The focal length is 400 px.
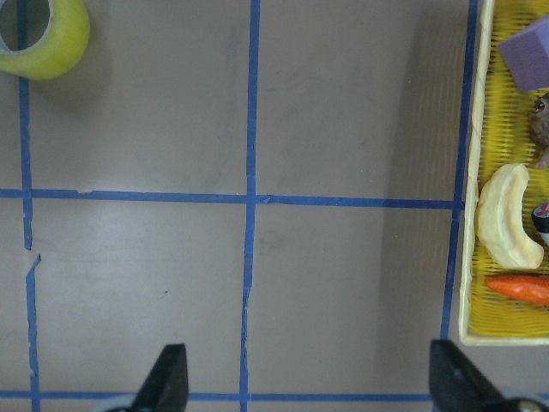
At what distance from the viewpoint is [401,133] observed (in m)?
0.44

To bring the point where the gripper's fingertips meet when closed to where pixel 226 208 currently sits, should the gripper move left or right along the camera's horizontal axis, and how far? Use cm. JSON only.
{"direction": "left", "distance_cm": 6.8}

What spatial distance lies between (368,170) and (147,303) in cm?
29.2

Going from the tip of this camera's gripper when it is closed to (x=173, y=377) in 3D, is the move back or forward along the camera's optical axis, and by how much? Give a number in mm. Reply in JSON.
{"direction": "back", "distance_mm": 34}

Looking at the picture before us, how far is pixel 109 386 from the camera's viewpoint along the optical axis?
0.47 m

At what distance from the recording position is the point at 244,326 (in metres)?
0.46

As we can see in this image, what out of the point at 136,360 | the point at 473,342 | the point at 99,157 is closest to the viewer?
the point at 473,342

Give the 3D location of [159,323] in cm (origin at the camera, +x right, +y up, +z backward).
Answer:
(-13.4, -13.2, -45.8)

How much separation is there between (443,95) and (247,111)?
21.6cm

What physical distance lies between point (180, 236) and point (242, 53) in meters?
0.21

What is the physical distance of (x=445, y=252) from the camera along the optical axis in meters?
0.46

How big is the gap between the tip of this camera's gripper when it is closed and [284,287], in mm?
300

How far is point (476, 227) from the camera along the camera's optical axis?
419 millimetres

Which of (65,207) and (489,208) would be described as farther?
(65,207)

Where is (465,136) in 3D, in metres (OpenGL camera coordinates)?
(0.213, 0.080, -0.446)

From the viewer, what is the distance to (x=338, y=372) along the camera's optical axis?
47.5 centimetres

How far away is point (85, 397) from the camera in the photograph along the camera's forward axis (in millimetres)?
465

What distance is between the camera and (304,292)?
46.0 centimetres

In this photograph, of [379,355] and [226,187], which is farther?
[379,355]

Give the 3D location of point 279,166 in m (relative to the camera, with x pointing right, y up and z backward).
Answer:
(0.004, 0.046, -0.441)

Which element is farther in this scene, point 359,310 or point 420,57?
point 359,310

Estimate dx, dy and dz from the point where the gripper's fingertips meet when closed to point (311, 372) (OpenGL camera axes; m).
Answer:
(0.031, -0.137, -0.312)

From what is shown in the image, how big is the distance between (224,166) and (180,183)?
0.170 ft

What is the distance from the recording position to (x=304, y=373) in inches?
18.61

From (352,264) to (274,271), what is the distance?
91 millimetres

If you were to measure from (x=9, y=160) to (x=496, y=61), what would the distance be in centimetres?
53.7

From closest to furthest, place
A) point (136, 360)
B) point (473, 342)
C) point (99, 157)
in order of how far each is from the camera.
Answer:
point (473, 342) < point (99, 157) < point (136, 360)
